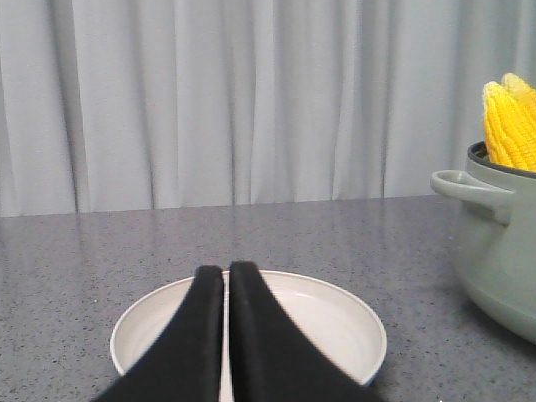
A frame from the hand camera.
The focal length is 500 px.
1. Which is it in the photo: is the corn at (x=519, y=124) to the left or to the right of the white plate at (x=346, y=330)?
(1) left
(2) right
2
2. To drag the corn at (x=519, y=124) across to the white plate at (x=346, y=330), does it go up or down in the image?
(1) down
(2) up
1
